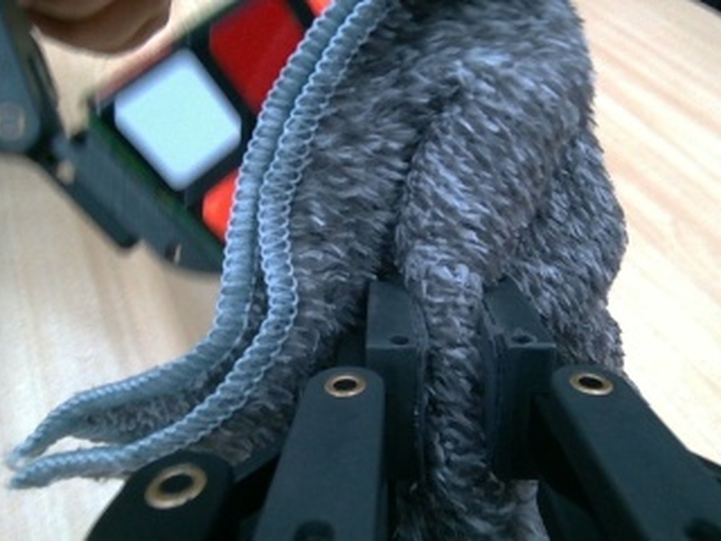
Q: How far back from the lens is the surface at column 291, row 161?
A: about 8.8 cm
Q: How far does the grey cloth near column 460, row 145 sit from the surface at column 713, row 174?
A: about 27.1 cm
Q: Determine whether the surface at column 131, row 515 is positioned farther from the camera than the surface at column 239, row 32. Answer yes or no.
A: no
